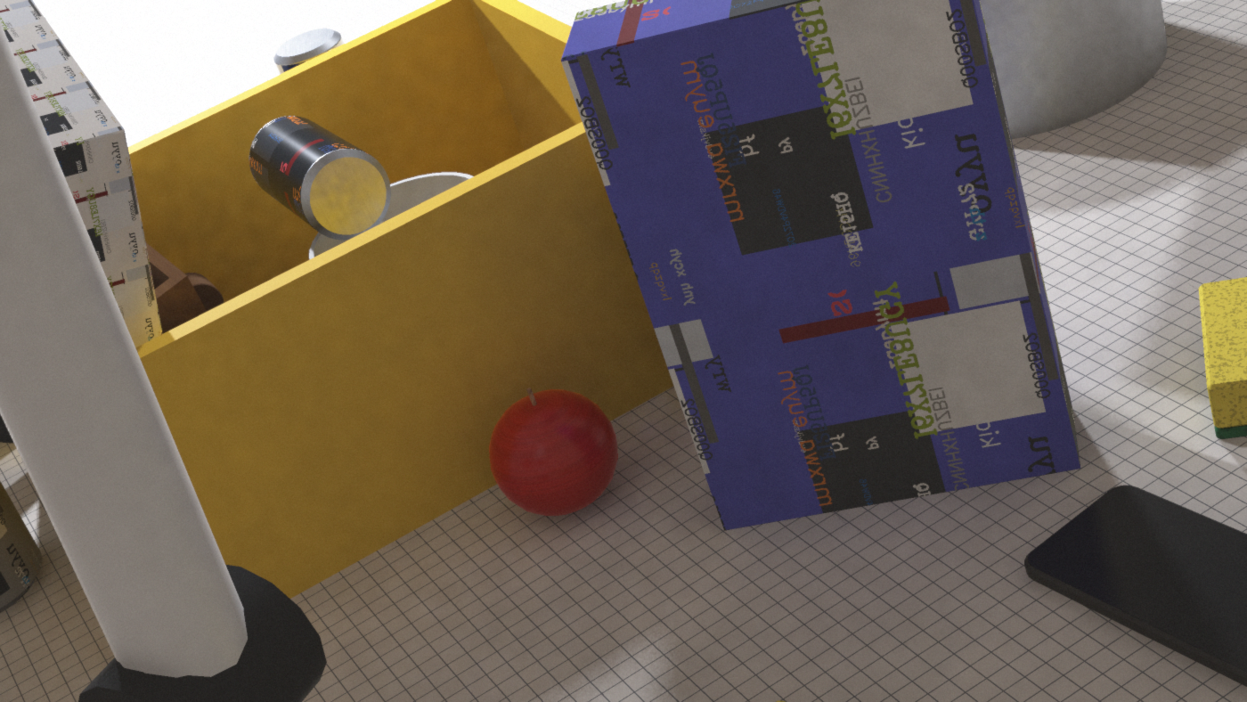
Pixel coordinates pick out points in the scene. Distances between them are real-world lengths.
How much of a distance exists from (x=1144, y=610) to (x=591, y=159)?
39.2 cm

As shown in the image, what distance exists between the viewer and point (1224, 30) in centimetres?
132.9

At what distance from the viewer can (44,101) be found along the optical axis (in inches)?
39.26

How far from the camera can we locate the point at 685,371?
97.5cm

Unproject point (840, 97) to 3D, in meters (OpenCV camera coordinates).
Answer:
(0.097, -0.113, 0.886)

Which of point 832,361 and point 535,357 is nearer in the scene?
point 832,361

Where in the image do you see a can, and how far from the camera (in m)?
(320, 177), 1.122 m

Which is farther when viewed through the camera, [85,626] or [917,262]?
[85,626]

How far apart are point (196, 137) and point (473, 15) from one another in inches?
7.99

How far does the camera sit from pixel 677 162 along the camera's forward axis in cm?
91.3

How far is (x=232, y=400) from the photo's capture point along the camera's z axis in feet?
3.41

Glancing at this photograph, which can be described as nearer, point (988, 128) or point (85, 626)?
point (988, 128)

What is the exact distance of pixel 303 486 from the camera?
42.32 inches

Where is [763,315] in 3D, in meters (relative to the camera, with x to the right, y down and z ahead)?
(0.067, -0.017, 0.953)

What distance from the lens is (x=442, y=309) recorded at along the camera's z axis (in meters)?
1.08

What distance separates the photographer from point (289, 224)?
1.33m

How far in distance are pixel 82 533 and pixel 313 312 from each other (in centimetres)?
35.8

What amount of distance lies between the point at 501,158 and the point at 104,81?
0.73 metres
